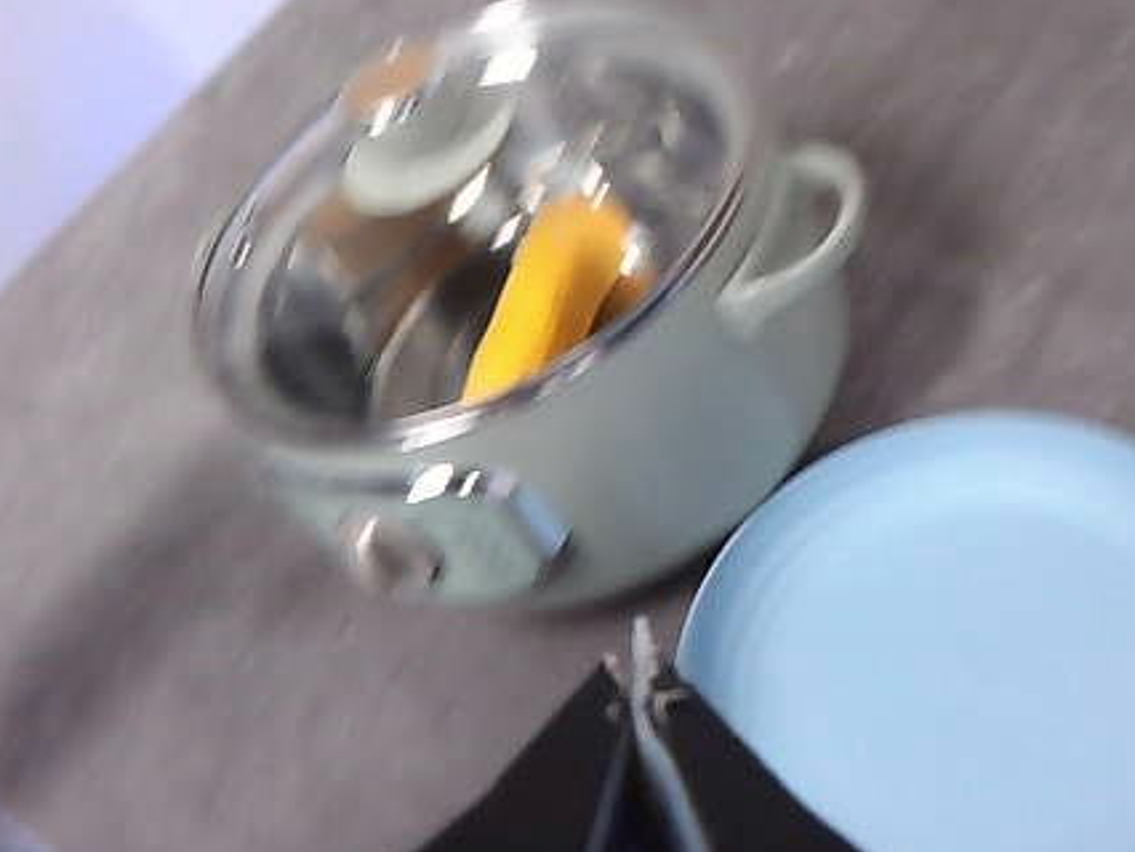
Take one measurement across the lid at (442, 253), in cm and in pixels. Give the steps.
Actual size ≈ 22.5 cm
Endpoints: (268, 427), (677, 19)
Size in the image = √((677 - 268)² + (427 - 19)²) = 578 px
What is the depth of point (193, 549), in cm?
60.7
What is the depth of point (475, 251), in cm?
56.0
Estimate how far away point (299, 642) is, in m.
0.54
